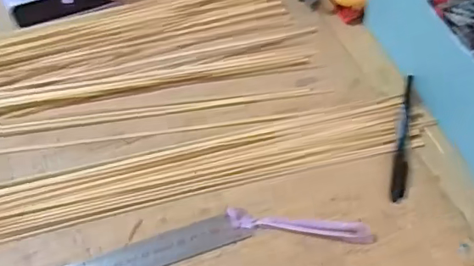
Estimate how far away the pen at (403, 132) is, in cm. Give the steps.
Edge pixels: (410, 75), (396, 203)
Actual size across the line of sight ≈ 11.8 cm
Apparent size = √((410 − 396)² + (203 − 75)²) = 129 px
Focal length ≈ 500 px
Depth = focal length × actual size / apparent size = 500 × 11.8 / 129 = 45.7 cm
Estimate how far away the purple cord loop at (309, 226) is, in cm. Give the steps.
Edge pixels: (229, 219), (374, 235)
Actual size across the line of sight ≈ 12.2 cm
Apparent size = √((374 − 229)² + (235 − 219)²) = 146 px
Depth = focal length × actual size / apparent size = 500 × 12.2 / 146 = 41.8 cm
